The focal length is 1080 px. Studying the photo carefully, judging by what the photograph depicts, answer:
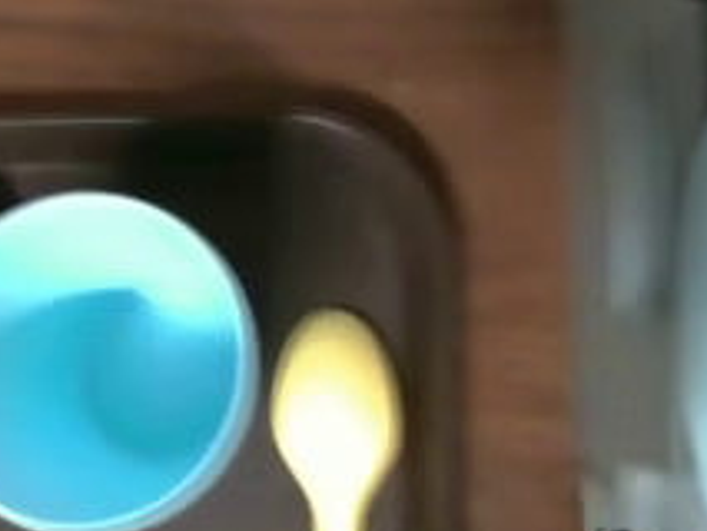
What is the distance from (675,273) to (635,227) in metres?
0.035

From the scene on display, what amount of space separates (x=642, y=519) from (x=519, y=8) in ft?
0.520

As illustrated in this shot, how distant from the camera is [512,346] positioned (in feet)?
1.045

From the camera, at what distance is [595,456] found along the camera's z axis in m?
0.290

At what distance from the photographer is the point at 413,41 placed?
33.5 cm

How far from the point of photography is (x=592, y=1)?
1.023 feet

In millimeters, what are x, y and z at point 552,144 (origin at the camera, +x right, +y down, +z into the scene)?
(57, -36, 327)

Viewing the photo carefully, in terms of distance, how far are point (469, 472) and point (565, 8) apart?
141 millimetres

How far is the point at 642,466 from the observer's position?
0.246m

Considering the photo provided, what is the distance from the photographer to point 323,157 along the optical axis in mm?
326

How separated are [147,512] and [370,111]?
0.496 feet

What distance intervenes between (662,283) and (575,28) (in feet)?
0.407

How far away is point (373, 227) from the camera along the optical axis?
0.323m

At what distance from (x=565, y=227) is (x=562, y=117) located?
0.033 m

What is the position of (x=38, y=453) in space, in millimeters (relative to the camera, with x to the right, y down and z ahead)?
(-78, 46, 259)

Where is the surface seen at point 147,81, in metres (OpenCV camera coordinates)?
(-0.066, -0.059, 0.336)

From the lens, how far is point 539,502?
1.020 ft

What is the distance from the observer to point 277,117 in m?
0.329
